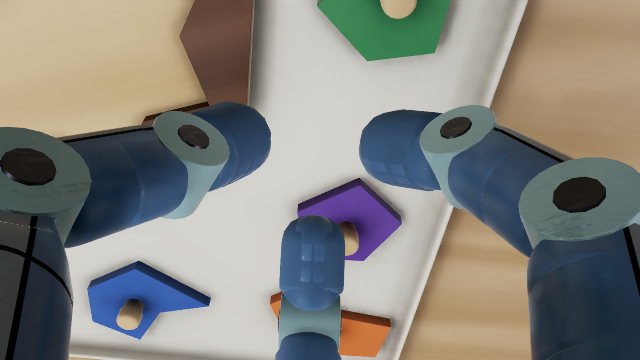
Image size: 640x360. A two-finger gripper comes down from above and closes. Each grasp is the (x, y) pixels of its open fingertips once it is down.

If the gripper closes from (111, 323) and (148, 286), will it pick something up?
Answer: Yes

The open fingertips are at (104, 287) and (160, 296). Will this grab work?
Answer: No

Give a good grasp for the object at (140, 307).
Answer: [[106, 298], [160, 315]]

